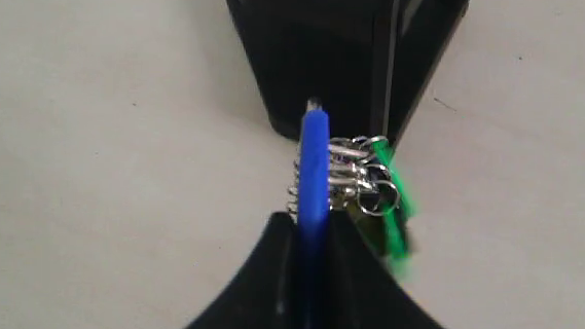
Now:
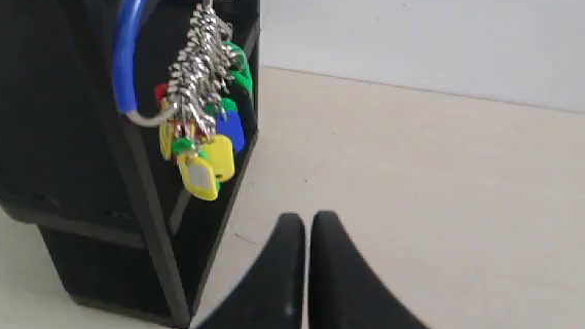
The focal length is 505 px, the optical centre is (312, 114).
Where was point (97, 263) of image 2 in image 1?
[298, 99]
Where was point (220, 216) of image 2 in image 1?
[422, 75]
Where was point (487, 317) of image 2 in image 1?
out of view
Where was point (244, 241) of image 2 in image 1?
[443, 106]
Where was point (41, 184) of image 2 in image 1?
out of view
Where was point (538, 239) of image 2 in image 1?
out of view
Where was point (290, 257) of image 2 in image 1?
on the gripper
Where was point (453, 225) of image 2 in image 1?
out of view
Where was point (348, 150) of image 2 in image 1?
[574, 33]
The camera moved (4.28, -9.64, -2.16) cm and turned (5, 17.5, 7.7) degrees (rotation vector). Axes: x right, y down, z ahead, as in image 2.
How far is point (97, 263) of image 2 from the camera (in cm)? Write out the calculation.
Match in image 1: (298, 99)
Lens distortion: small
With the camera's turn undone = (298, 99) rotated by (-5, -17.5, -7.7) degrees = (139, 157)
Parallax in y = 157 - 263 = -106 px
Pixels from centre = 157 - 114 = 43 px
Depth = (focal length * move down - pixels from centre * move ahead) / parallax = (505 * (-9.64) - 43 * (-2.16)) / (-106) = (-4868.2 - (-92.88)) / (-106) = -4775.32 / (-106) = 45.1 cm
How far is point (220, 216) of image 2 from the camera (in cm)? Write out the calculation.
Match in image 1: (422, 75)
Lens distortion: small
With the camera's turn undone = (422, 75) rotated by (-5, -17.5, -7.7) degrees = (263, 116)
Parallax in y = 116 - 216 = -100 px
Pixels from centre = 116 - 114 = 2 px
Depth = (focal length * move down - pixels from centre * move ahead) / parallax = (505 * (-9.64) - 2 * (-2.16)) / (-100) = (-4868.2 - (-4.32)) / (-100) = -4863.88 / (-100) = 48.6 cm
